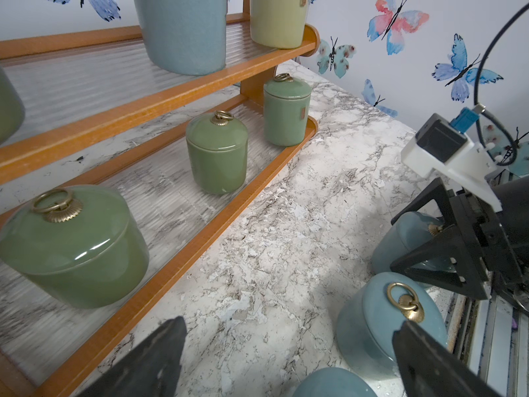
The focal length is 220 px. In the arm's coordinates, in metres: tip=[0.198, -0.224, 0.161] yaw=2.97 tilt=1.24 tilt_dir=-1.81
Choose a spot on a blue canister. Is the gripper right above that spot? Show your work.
Blue canister: pixel (182, 25)
Where the gripper would land: (255, 383)
Offset right in the image ≈ -0.100 m
Offset up in the image ≈ 0.200 m
Image right, in the arm's axes = (cos(yaw), sin(yaw)) = (cos(2.97), sin(2.97)) = (-0.985, 0.171)
Image up, in the arm's axes = (-sin(yaw), cos(yaw)) = (-0.171, -0.985)
Move = offset right * image right + offset up * image up = -0.100 * (-0.985, 0.171) + 0.200 * (-0.171, -0.985) = (0.064, -0.214) m
Goal = tip + move = (0.198, -0.224) + (0.064, -0.214) = (0.262, -0.438) m
Distance to move = sqrt(0.064^2 + (-0.214)^2) = 0.223 m
Lined up (within 0.02 m)? 0.223 >= 0.02, so no
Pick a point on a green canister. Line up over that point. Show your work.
Green canister: pixel (71, 242)
Where the gripper would land: (255, 383)
Offset right in the image ≈ -0.142 m
Offset up in the image ≈ 0.059 m
Image right, in the arm's axes = (cos(yaw), sin(yaw)) = (cos(2.97), sin(2.97)) = (-0.985, 0.171)
Image up, in the arm's axes = (-sin(yaw), cos(yaw)) = (-0.171, -0.985)
Move = offset right * image right + offset up * image up = -0.142 * (-0.985, 0.171) + 0.059 * (-0.171, -0.985) = (0.130, -0.082) m
Goal = tip + move = (0.198, -0.224) + (0.130, -0.082) = (0.328, -0.306) m
Distance to move = sqrt(0.130^2 + (-0.082)^2) = 0.154 m
Lined up already (within 0.02 m)? 0.154 >= 0.02, so no
